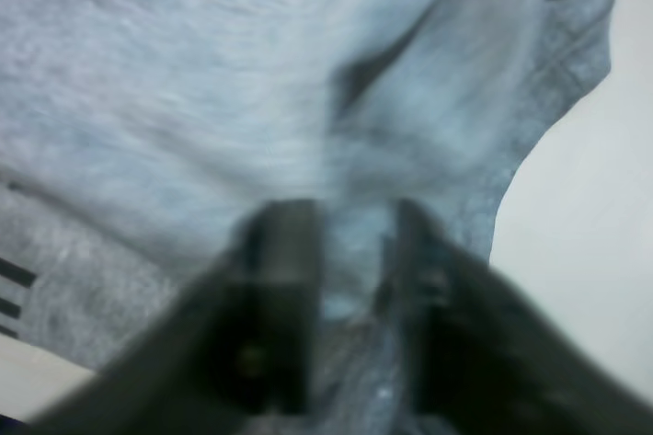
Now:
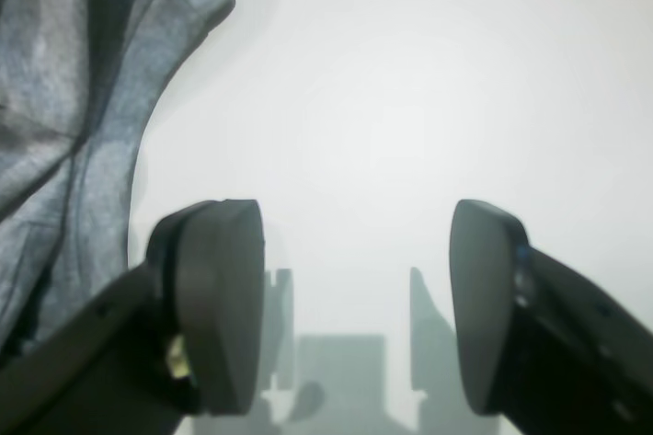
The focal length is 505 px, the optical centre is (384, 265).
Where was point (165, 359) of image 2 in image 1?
on the gripper
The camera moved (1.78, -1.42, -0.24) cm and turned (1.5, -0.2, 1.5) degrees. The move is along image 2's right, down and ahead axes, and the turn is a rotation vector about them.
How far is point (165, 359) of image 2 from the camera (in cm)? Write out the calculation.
Match in image 1: it moves with the camera, so can't triangulate
Estimated depth ≈ 8.3 cm
